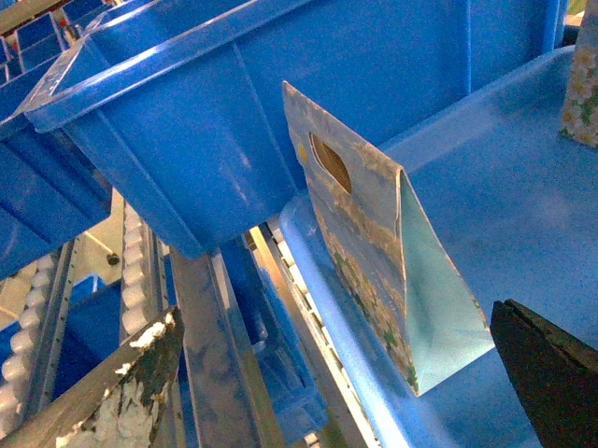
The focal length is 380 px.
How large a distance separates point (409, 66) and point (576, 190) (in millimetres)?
162

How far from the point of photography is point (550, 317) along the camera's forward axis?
22.3 centimetres

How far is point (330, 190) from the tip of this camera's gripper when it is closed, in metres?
0.107

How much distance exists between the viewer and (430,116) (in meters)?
0.357

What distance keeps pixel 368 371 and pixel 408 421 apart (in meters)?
0.032

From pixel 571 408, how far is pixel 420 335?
0.357 ft

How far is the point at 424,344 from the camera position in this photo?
19.6 centimetres

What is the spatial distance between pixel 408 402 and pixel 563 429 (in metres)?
0.143

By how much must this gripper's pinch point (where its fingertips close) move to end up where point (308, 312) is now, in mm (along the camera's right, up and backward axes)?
(-9, -40, -205)

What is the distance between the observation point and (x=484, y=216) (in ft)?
0.962

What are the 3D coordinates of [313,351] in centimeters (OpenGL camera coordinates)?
(0.3, -8.9, -28.8)

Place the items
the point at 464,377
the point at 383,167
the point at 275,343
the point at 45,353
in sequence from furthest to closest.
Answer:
the point at 275,343
the point at 45,353
the point at 464,377
the point at 383,167

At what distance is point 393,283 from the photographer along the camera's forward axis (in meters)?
0.162

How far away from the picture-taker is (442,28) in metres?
0.310

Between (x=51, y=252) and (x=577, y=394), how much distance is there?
63.0cm

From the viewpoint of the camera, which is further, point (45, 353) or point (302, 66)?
point (45, 353)

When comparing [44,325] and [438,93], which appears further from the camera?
[44,325]

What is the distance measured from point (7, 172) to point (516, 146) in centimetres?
55.2

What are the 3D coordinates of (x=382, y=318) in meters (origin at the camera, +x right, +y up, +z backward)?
(0.043, -0.050, -0.223)

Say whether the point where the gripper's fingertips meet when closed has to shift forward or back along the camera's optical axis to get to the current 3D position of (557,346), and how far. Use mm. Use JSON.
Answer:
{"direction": "back", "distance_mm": 21}

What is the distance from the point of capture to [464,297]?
174 millimetres

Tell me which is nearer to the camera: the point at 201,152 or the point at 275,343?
the point at 201,152

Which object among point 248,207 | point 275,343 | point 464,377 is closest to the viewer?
point 464,377

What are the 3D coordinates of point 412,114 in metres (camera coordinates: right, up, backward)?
(0.095, 0.111, -0.348)

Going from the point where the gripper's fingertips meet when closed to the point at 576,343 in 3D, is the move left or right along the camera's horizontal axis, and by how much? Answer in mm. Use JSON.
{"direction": "right", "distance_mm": 48}

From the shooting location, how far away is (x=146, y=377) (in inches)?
3.17

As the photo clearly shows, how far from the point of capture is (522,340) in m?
0.091
